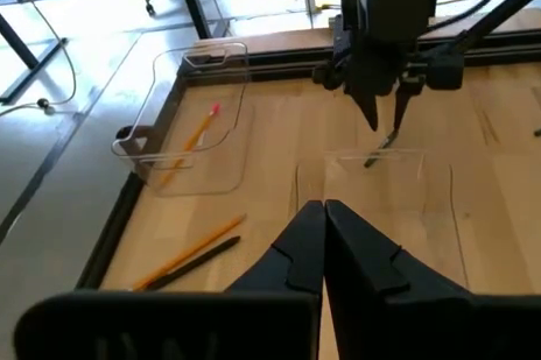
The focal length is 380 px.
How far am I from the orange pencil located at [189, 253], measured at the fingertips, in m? 0.440 meters
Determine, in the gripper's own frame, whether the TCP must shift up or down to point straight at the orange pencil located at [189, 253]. down
